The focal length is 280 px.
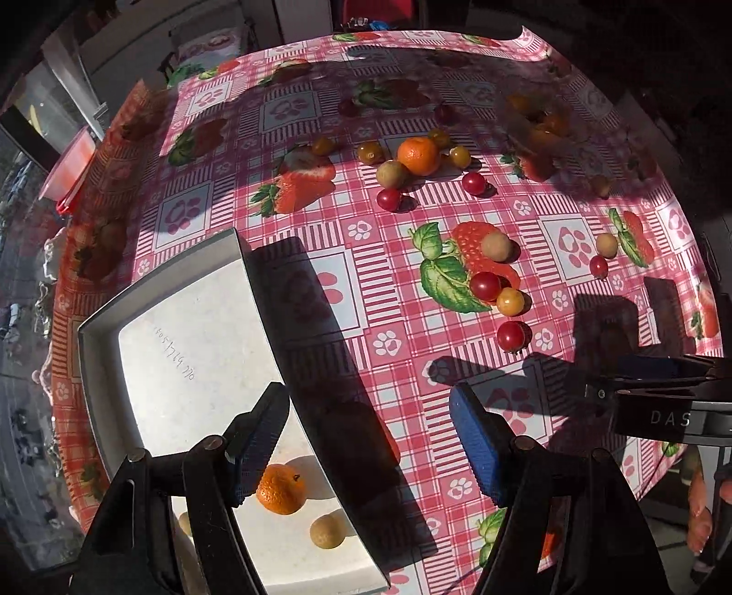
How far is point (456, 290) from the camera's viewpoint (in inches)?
8.35

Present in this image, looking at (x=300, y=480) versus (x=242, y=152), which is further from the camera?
(x=242, y=152)

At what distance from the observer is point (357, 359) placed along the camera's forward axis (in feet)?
0.661

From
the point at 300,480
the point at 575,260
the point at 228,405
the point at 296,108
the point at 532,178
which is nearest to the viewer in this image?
the point at 300,480

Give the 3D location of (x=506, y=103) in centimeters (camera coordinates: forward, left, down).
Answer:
(21.2, -14.5, -22.1)

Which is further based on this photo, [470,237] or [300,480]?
[470,237]

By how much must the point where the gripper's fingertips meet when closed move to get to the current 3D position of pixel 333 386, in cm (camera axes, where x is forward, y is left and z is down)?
(6.6, 2.5, 1.9)

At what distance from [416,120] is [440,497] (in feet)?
1.193

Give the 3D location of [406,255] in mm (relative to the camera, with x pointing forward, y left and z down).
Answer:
(219, -30, -45)

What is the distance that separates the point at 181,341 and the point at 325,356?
0.126m

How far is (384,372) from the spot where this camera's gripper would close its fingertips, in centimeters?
7.0

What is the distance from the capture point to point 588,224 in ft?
0.750

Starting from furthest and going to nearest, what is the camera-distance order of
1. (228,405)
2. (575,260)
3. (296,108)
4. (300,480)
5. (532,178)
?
(296,108) > (532,178) > (575,260) > (228,405) > (300,480)

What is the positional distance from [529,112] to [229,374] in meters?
0.427

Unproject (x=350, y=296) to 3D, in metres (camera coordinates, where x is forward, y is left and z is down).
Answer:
(0.212, 0.014, -0.012)

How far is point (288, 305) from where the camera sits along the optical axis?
0.211m

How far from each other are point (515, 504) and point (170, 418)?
0.810ft

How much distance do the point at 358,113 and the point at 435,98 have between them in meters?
0.104

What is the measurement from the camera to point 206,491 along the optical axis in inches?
2.06

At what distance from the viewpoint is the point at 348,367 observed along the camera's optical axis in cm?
20.0

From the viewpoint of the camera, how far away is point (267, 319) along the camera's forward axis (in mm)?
208

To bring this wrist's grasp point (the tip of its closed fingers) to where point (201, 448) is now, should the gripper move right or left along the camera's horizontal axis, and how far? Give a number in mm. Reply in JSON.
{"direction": "left", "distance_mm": 51}

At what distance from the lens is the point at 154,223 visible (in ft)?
0.771

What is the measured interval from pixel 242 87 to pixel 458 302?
0.426m

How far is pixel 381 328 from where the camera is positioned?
206mm

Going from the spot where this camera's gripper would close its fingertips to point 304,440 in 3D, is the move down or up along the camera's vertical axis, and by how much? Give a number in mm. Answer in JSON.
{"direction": "down", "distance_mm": 57}

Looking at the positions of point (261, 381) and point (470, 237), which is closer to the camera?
point (261, 381)
